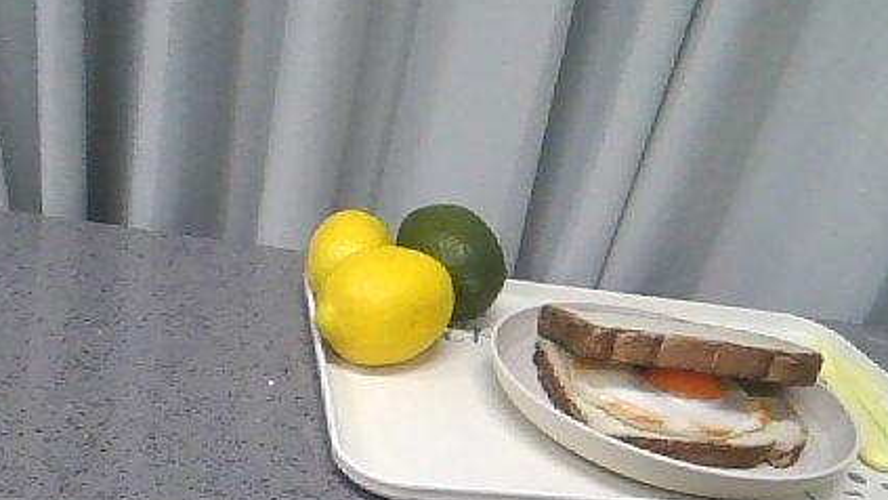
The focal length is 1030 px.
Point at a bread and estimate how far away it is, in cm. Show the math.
Position in the image: (605, 335)
Opposite edges: (538, 325), (819, 361)
Size in the image = √((819 − 538)² + (361 − 325)²) = 283 px
Actual size ≈ 14.6 cm
Distance from the camera = focal length × actual size / size in the image = 1030 × 14.6 / 283 = 53.1 cm
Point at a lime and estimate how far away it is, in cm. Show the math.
Position in the image: (452, 234)
Opposite edges: (424, 208), (492, 301)
Size in the image = √((492 − 424)² + (301 − 208)²) = 115 px
Actual size ≈ 7.1 cm
Distance from the camera = focal length × actual size / size in the image = 1030 × 7.1 / 115 = 63.6 cm
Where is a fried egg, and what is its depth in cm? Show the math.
Position in the image: (700, 408)
Opposite edges: (576, 390), (770, 416)
Size in the image = √((770 − 576)² + (416 − 390)²) = 196 px
Actual size ≈ 10.6 cm
Distance from the camera = focal length × actual size / size in the image = 1030 × 10.6 / 196 = 55.7 cm
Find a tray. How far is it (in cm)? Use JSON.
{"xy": [429, 433], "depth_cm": 51.1}
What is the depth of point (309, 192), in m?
0.704
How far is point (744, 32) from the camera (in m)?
0.688
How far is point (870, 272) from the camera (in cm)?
79.5
